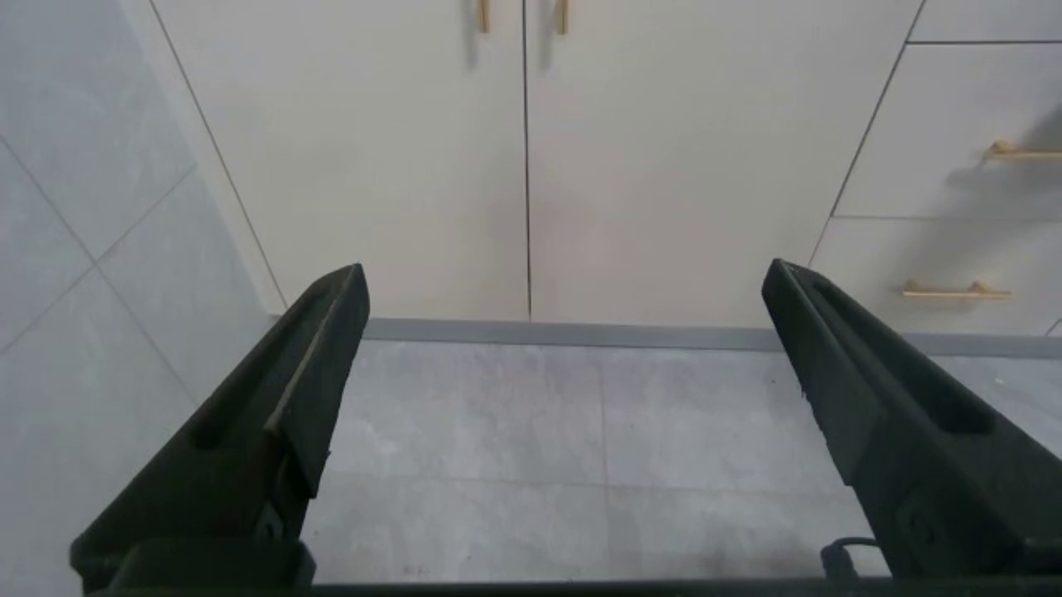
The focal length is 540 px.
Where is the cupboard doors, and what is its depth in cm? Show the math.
Position in the image: (666, 150)
Edges: (530, 163), (848, 163)
Apparent size = 848 - 530 = 318 px
Actual size ≈ 41.2 cm
Depth = focal length * actual size / apparent size = 540 * 41.2 / 318 = 70.0 cm
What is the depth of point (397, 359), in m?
1.030
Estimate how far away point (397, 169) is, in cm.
73.1
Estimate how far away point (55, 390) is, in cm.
54.4
